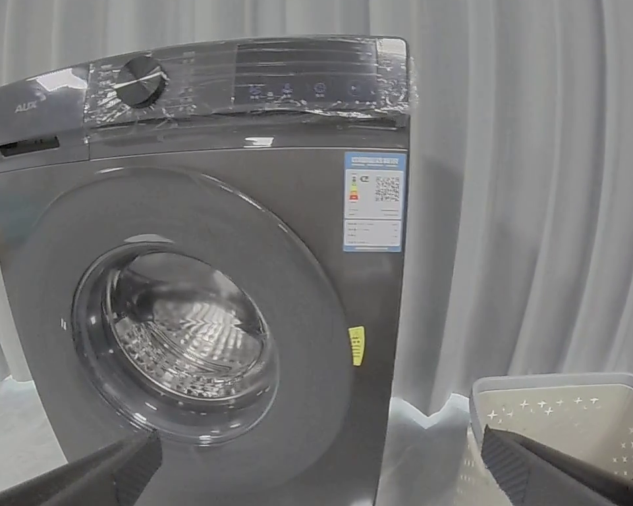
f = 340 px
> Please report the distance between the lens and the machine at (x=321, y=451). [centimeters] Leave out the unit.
42.0
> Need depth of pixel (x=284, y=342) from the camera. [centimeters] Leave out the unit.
40.9
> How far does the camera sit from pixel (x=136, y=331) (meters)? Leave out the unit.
0.524
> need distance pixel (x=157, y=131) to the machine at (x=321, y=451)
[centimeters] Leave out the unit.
45.1
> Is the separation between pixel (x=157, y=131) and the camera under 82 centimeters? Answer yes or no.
Yes
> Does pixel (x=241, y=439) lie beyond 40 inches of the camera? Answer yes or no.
No
